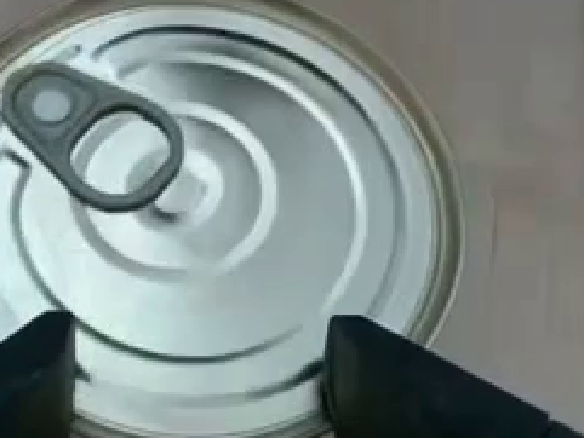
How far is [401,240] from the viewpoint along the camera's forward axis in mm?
130

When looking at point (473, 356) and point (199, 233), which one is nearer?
point (199, 233)

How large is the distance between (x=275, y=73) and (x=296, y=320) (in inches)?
1.69

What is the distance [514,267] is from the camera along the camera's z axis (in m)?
0.18

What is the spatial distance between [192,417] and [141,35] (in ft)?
0.21

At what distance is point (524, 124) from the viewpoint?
193 mm

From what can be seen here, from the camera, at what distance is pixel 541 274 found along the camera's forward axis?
17.6 centimetres

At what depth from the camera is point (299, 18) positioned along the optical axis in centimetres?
14.1

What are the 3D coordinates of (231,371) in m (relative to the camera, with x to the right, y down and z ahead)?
(-0.009, 0.023, 0.119)

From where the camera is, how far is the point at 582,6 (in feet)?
0.70

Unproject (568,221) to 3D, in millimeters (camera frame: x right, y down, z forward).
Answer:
(57, 0, 183)

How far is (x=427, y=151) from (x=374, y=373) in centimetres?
5.5

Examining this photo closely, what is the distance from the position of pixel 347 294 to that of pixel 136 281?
0.107 ft

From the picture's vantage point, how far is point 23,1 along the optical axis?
184mm

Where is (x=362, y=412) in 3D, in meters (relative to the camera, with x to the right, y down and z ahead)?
(0.008, 0.022, 0.094)

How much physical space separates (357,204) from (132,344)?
0.140 ft

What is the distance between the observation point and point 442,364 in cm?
9.4

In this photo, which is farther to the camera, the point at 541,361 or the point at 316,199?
the point at 541,361

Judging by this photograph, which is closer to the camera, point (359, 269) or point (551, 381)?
point (359, 269)

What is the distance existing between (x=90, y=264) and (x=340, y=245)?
4.0cm

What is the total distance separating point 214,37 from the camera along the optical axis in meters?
0.14
